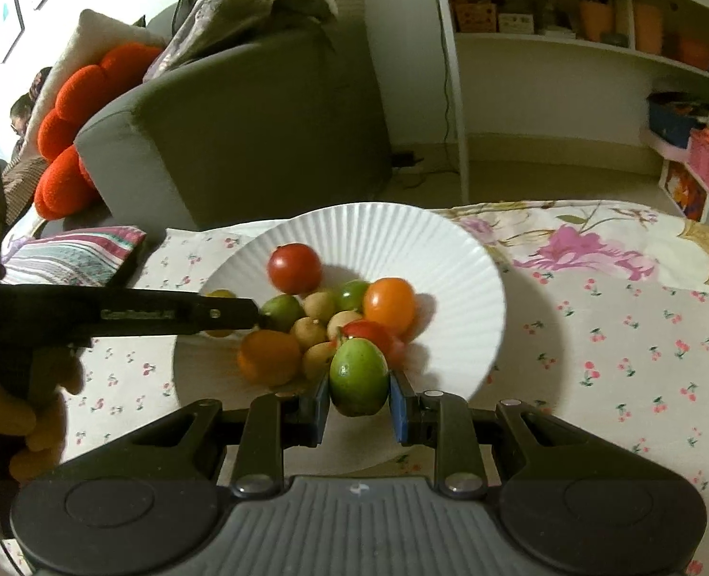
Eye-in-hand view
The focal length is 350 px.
* **proximity winner the surface at 425,175 vs the white ridged plate at 457,278:** the white ridged plate at 457,278
* **camera range to the green fruit at 359,376:** 5.1 inches
* **proximity winner the red tomato at 294,267 vs the surface at 545,153:** the red tomato at 294,267
* **the floral cloth at 600,250 distance to camera:** 9.8 inches
* **which farther the surface at 139,250 vs the surface at 474,302:** the surface at 139,250
* **the surface at 559,362 depth estimate:** 7.7 inches
* **distance camera to the surface at 650,227:** 9.6 inches
